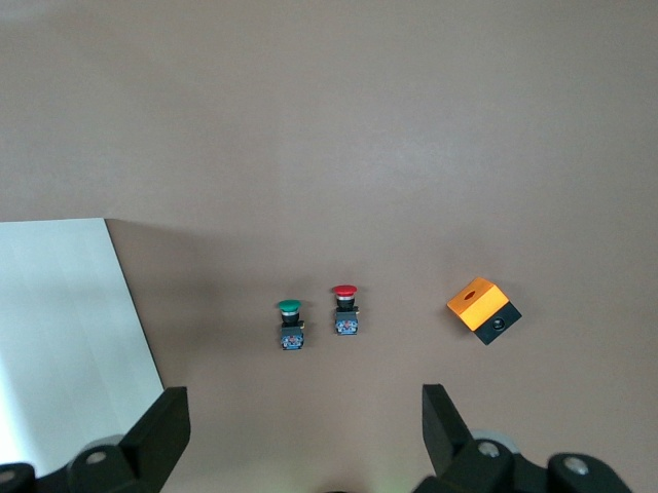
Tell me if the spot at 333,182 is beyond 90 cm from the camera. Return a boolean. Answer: false
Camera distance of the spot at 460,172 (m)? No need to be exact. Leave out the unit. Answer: 0.65
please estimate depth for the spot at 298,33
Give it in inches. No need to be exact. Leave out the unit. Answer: 25
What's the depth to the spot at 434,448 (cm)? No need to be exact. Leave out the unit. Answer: 13
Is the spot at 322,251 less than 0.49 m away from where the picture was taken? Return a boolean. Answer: false
